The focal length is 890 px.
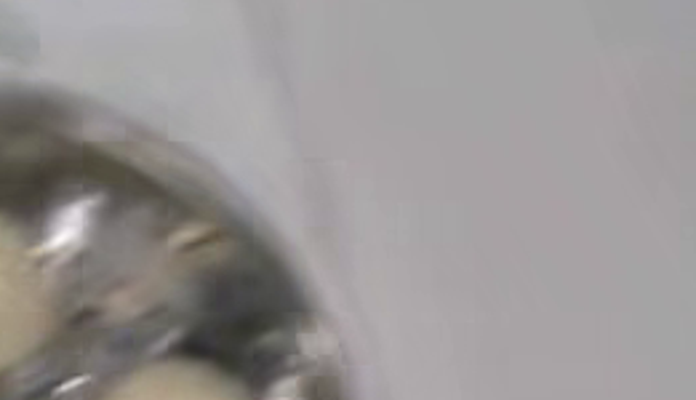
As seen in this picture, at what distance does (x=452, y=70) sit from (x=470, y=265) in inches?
5.58

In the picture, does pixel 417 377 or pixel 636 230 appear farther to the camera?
pixel 417 377

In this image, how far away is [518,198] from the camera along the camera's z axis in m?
0.57

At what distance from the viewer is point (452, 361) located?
0.61 m

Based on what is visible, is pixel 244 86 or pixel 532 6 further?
pixel 244 86

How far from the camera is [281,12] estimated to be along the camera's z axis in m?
0.77

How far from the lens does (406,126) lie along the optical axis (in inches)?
27.26

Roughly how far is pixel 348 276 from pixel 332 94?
17.2 cm

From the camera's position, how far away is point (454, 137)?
0.64 metres

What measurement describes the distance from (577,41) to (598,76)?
0.03m

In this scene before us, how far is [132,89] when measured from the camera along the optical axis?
650 millimetres

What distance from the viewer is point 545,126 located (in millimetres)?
557

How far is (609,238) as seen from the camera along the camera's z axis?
1.652 feet

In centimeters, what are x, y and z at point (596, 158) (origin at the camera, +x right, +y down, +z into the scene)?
(14.4, -2.3, 51.9)

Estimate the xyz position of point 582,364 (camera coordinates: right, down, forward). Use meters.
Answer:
(0.138, 0.097, 0.513)

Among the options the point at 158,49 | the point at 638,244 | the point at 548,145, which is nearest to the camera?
the point at 638,244

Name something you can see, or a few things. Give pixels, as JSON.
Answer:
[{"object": "steamer", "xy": [286, 377]}]

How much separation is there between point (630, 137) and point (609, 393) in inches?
5.66
